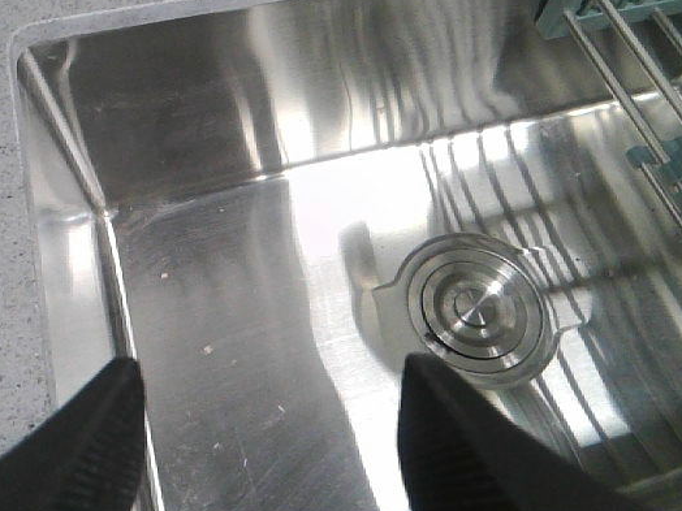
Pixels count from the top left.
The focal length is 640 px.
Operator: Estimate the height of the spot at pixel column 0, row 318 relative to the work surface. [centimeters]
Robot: Its height is 0.0 centimetres.
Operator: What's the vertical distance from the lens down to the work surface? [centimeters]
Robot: The camera is at 27.8 centimetres.
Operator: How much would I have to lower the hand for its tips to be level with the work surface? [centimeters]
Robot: I'd estimate 15.7 centimetres.
